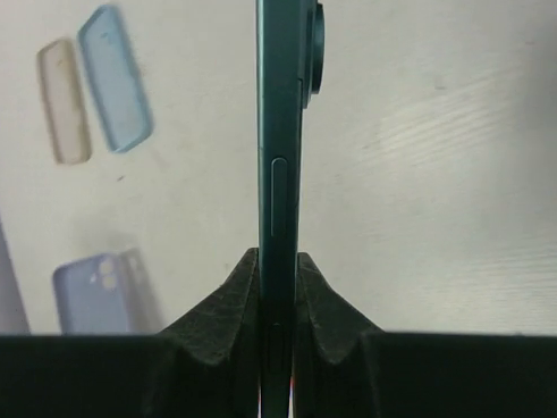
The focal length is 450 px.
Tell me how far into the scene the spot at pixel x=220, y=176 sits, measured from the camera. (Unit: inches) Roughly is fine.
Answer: 17 in.
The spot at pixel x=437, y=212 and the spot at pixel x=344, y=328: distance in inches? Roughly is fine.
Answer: 9 in.
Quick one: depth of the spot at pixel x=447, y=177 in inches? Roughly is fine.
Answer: 11 in.
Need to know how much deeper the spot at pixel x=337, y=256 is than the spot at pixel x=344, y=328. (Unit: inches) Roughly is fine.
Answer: 11 in.
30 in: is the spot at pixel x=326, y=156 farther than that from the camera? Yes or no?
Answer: No.
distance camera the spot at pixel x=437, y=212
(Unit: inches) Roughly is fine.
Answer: 12 in.
